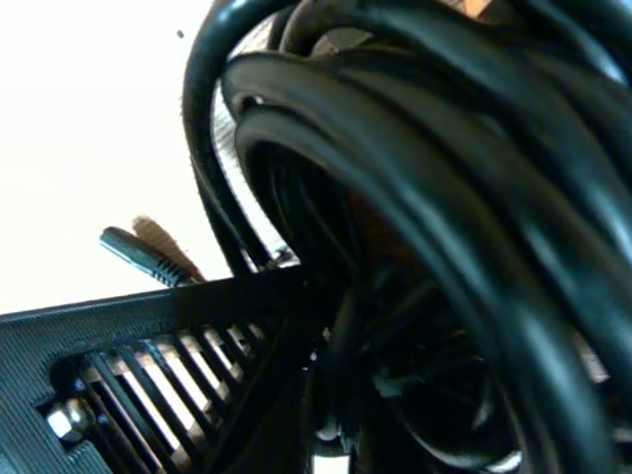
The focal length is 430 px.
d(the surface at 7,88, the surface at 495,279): 25.8 centimeters.
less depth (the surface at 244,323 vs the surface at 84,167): The surface at 244,323.
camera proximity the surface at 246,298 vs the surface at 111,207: The surface at 246,298.
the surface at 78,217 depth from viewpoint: 21.3 centimeters.
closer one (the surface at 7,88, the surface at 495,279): The surface at 495,279.
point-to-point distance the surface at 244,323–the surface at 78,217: 15.3 centimeters.
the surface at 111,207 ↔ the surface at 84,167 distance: 2.3 centimeters.
